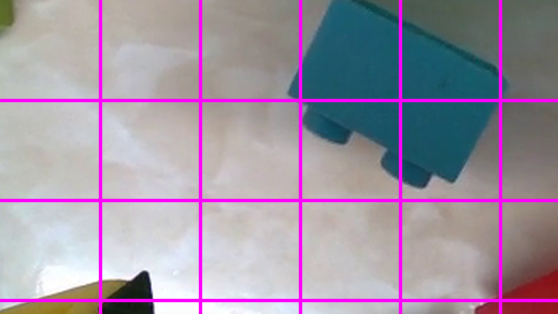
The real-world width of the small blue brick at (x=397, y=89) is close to 2.0 cm.
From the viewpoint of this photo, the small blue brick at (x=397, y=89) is 10.8 cm away.
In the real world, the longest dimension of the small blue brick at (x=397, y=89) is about 3.1 cm.
